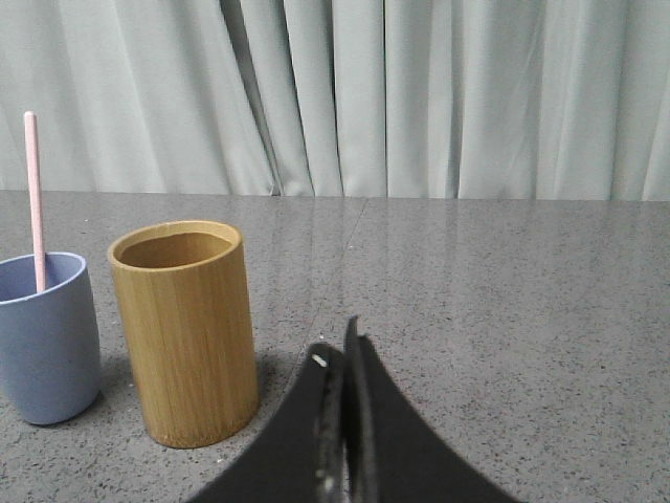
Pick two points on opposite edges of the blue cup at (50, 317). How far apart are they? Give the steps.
True size ≈ 12.1 cm
Edge pixels: (50, 253), (50, 423)
Size in the image = 423 - 253 = 170 px
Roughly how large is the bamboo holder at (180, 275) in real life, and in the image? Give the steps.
True size ≈ 15.0 cm
Edge pixels: (170, 223), (217, 441)
Size in the image = √((217 - 170)² + (441 - 223)²) = 223 px
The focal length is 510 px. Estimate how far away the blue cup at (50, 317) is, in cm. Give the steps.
Distance from the camera = focal length · true size / size in the image = 510 · 12.1 / 170 = 36.3 cm
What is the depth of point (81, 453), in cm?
34.0
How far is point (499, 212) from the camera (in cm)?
72.8
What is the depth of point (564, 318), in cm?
46.5
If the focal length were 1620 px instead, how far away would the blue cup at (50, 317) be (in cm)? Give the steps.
Distance from the camera = focal length · true size / size in the image = 1620 · 12.1 / 170 = 115.3 cm
